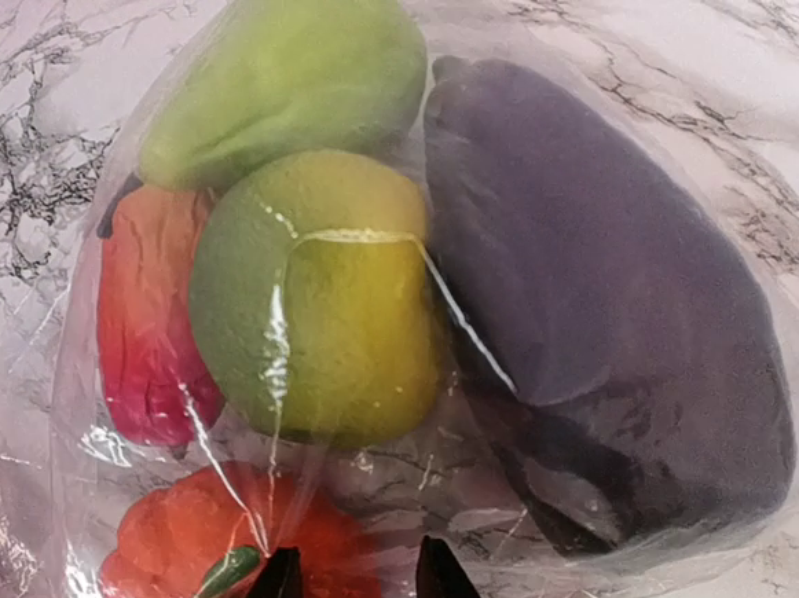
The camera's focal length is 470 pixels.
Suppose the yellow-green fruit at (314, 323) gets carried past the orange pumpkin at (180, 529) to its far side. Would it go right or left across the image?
left
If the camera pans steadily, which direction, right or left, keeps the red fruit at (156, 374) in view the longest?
left
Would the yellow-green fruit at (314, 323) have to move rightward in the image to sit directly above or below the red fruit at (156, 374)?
no
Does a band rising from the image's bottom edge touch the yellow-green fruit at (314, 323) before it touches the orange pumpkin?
no
